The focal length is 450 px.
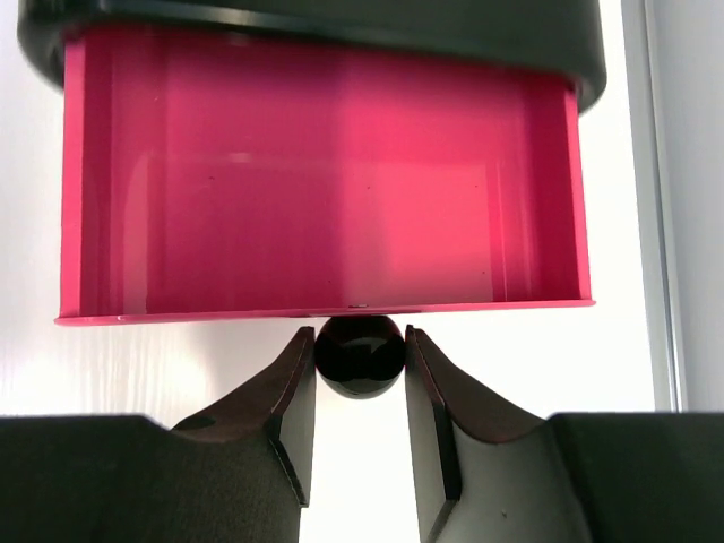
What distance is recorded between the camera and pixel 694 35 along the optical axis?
387 millimetres

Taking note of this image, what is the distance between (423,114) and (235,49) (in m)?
0.072

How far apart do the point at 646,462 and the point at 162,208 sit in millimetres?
151

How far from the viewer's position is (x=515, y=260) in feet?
0.596

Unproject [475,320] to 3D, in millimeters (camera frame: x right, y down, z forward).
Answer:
(76, 32, 323)

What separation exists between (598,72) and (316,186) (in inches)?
4.30

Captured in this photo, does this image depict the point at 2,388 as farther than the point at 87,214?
Yes

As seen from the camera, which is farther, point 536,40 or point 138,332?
point 138,332

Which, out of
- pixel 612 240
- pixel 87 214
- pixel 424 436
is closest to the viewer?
pixel 424 436

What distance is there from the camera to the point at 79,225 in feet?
0.397

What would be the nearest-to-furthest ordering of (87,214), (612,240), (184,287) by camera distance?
(87,214)
(184,287)
(612,240)

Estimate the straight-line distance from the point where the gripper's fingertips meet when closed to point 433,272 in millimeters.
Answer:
45

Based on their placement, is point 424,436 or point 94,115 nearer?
point 424,436

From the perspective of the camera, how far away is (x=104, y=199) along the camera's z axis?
0.447ft

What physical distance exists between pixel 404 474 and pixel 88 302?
0.234 metres

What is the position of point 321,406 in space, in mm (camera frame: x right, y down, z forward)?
(-31, 84, 287)

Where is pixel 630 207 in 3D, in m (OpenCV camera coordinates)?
(0.220, -0.059, 0.373)

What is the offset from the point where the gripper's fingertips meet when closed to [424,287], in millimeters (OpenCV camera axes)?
(24, -17, 26)

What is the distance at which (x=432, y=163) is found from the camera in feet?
0.575

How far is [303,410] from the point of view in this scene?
109 mm

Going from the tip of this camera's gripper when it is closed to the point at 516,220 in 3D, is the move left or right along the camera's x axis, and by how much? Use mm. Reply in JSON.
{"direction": "right", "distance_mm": 63}

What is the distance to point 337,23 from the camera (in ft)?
0.413

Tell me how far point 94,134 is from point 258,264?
6.3 centimetres

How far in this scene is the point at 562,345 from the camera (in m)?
0.341

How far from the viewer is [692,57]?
385 mm

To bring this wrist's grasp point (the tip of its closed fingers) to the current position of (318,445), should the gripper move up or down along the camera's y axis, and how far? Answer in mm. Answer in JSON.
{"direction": "down", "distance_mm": 86}

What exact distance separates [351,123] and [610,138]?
0.303m
